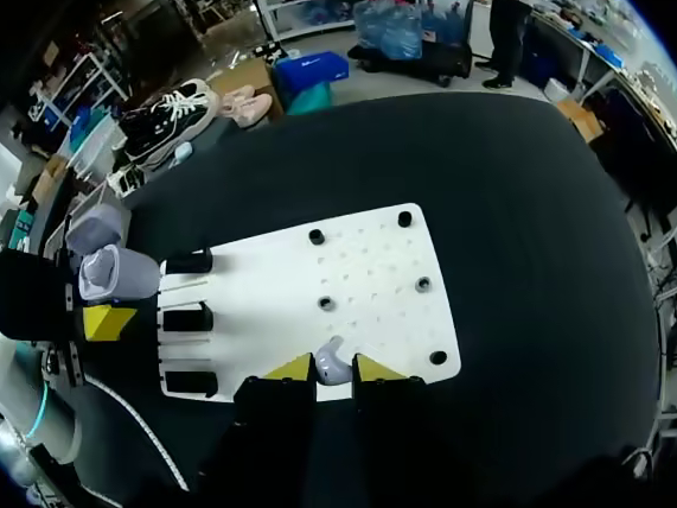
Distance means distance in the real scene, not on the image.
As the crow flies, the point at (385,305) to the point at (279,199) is 15.7cm.
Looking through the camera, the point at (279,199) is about 26.1cm away.
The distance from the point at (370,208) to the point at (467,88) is 190.2cm.
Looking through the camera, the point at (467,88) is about 138.3cm away.
